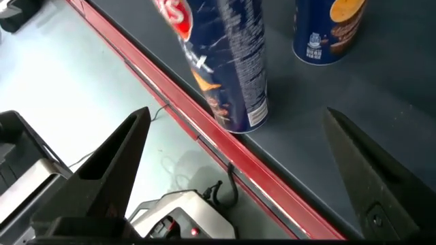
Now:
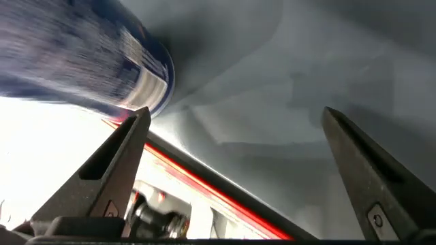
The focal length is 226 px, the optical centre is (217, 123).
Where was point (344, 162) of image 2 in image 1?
on the gripper
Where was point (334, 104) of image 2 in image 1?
[373, 136]
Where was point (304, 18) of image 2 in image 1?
[357, 79]
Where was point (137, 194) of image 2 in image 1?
[176, 221]
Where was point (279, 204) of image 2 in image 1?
[323, 195]
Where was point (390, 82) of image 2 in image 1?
[419, 129]
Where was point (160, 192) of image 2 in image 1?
[197, 225]
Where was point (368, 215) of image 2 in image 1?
on the gripper
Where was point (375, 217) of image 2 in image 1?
on the gripper
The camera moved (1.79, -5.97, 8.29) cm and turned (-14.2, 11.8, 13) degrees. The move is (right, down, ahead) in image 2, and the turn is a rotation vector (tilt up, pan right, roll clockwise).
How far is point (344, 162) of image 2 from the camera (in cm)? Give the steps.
In image 1: it moves with the camera, so can't triangulate
Depth ≈ 10.3 cm
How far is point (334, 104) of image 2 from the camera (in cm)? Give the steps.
In image 1: (373, 136)
Lens distortion: small
With the camera's turn undone = (373, 136) rotated by (14.2, -11.8, -13) degrees = (309, 53)
Shift in y = 53 - 104 = -51 px
Pixels from centre = 53 - 123 = -70 px
Depth = (focal length × move down - pixels from centre × move ahead) / shift = (226 × (-5.97) - (-70) × 8.29) / (-51) = (-1349.22 - (-580.3)) / (-51) = -768.92 / (-51) = 15.1 cm
